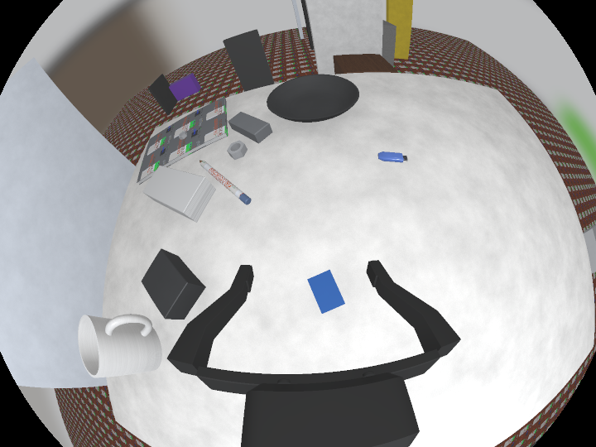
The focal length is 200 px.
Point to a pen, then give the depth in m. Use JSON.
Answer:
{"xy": [226, 183], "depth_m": 0.256}

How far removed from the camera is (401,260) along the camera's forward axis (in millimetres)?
187

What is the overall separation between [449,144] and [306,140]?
223 mm

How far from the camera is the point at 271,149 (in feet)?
0.92

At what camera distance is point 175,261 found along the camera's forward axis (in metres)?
0.21

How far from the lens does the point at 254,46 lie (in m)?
1.21

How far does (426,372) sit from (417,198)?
19.6cm

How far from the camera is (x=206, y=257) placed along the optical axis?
0.23 metres

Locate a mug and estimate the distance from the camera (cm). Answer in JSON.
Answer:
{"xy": [119, 344], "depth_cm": 12.9}

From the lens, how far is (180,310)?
0.19 m

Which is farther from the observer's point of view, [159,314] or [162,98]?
[162,98]

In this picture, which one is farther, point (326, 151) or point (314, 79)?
point (314, 79)

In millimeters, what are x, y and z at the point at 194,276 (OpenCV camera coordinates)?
(-124, 64, 213)

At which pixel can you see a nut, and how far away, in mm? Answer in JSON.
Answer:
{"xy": [239, 152], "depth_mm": 275}

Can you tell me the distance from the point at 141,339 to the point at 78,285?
0.40 metres

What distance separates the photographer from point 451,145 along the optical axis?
0.23 metres

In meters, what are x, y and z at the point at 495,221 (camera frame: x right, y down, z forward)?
(0.259, -0.003, 0.175)

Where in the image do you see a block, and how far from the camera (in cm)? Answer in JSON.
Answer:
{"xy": [325, 291], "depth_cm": 16.0}

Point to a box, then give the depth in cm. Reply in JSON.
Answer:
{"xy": [172, 285], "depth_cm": 18.2}

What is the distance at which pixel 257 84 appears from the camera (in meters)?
1.58

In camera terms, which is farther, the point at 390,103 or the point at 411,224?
the point at 390,103

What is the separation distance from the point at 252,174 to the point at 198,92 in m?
2.63

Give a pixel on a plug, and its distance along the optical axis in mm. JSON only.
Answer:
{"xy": [391, 156], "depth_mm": 230}
